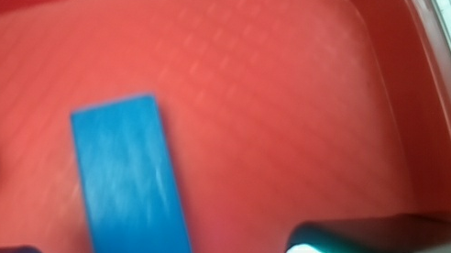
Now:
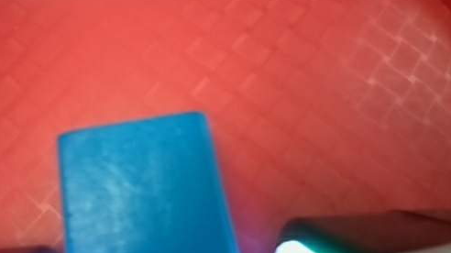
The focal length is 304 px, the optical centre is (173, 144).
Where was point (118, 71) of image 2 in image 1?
[111, 67]
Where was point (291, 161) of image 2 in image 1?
[225, 116]
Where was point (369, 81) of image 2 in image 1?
[277, 59]
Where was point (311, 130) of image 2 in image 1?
[237, 95]
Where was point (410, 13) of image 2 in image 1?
[311, 5]
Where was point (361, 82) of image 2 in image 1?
[271, 60]
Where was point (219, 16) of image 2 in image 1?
[174, 22]
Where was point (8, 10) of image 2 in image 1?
[31, 29]
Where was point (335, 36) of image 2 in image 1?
[253, 29]
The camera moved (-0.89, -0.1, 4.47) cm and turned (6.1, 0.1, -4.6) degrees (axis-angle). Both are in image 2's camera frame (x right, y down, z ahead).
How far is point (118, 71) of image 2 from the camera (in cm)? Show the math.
In image 1: (111, 67)
Lens distortion: small
Corrected for the turn = (111, 67) rotated by (-6.1, -0.1, 4.6) degrees = (117, 96)
Disparity in y = 96 - 71 = 25 px
Pixels from centre = 96 - 144 = -48 px
Depth = (focal length * move down - pixels from centre * move ahead) / disparity = (304 * (-0.1) - (-48) * 4.47) / 25 = (-30.4 - (-214.56)) / 25 = 184.16 / 25 = 7.4 cm
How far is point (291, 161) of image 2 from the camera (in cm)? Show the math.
In image 1: (225, 116)
Lens distortion: small
Corrected for the turn = (225, 116) rotated by (-6.1, -0.1, 4.6) degrees = (225, 153)
Disparity in x = 225 - 291 = -66 px
Pixels from centre = 225 - 173 = 52 px
Depth = (focal length * move right - pixels from centre * move ahead) / disparity = (304 * (-0.89) - 52 * 4.47) / (-66) = (-270.56 - 232.44) / (-66) = -503 / (-66) = 7.6 cm
